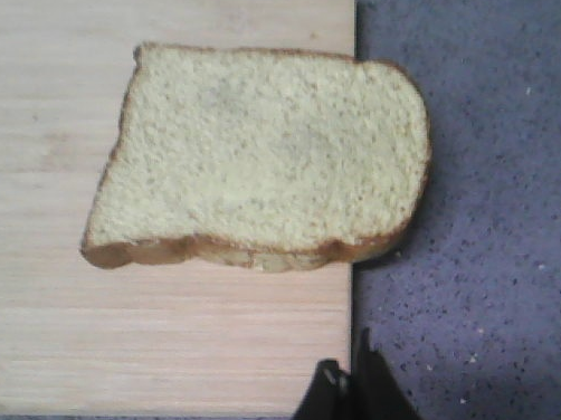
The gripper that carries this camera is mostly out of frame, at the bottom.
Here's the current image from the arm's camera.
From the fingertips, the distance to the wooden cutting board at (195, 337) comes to 5 in.
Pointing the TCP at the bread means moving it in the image up.
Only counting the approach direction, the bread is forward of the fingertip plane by 6 in.
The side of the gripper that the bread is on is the left.
